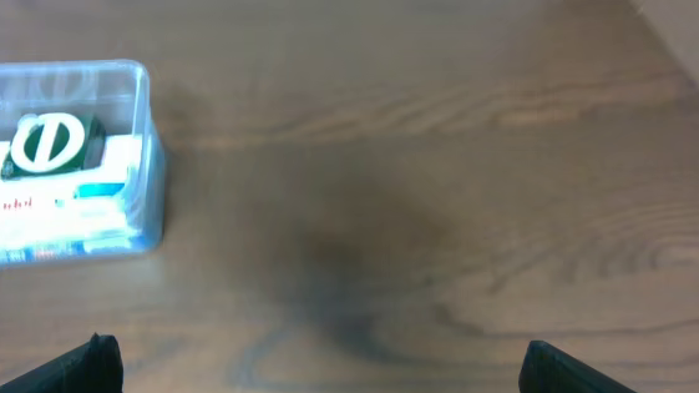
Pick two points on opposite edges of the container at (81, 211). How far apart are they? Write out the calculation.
Actual span ≈ 15.8 cm
Opposite edges: (40, 62), (46, 259)
Apparent span = sqrt((46 - 40)^2 + (259 - 62)^2) = 197 px
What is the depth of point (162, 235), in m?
0.355
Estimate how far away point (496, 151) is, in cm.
42.0
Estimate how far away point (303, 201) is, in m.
0.379
